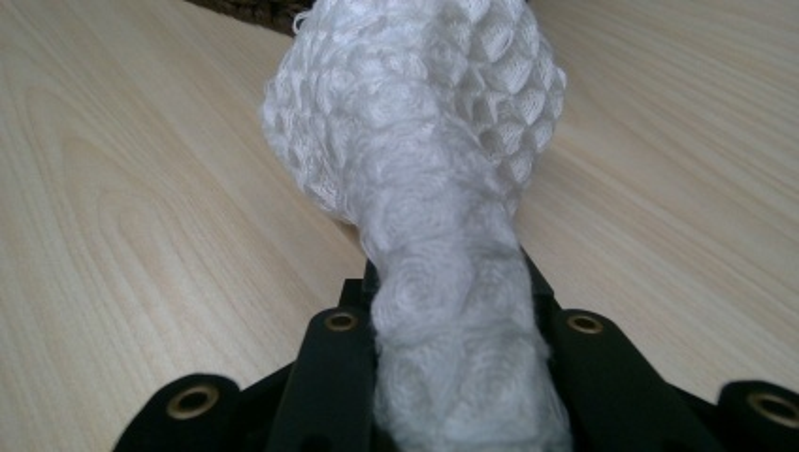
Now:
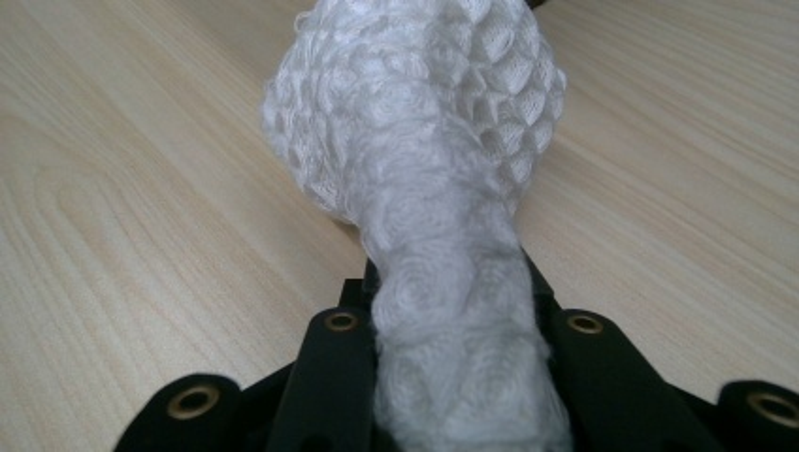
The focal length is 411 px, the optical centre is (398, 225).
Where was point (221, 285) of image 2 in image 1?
[273, 319]
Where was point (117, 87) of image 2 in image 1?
[176, 112]
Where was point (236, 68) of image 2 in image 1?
hidden
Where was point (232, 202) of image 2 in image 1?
[285, 234]
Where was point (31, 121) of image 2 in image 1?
[95, 143]
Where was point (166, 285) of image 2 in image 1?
[220, 316]
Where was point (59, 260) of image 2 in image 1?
[118, 285]
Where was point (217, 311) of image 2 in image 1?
[270, 346]
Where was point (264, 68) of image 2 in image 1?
hidden
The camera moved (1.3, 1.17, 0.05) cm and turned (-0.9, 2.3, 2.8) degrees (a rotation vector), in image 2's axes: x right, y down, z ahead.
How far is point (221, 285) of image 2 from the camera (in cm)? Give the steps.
Match in image 1: (273, 319)
Lens distortion: small
Without the rotation = (273, 319) rotated by (0.9, -2.3, -2.8) degrees = (260, 320)
Disparity in x = 260 - 221 = 39 px
Pixels from centre = 260 - 398 = -138 px
Depth = (focal length · move right - pixels from centre · move ahead) / disparity = (411 · 1.3 - (-138) · 0.05) / 39 = (534.3 - (-6.9)) / 39 = 541.2 / 39 = 13.9 cm
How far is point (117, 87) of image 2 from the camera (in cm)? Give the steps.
Match in image 1: (176, 112)
Lens distortion: small
Without the rotation = (176, 112) rotated by (0.9, -2.3, -2.8) degrees = (148, 114)
Disparity in x = 148 - 117 = 31 px
Pixels from centre = 148 - 398 = -250 px
Depth = (focal length · move right - pixels from centre · move ahead) / disparity = (411 · 1.3 - (-250) · 0.05) / 31 = (534.3 - (-12.5)) / 31 = 546.8 / 31 = 17.6 cm
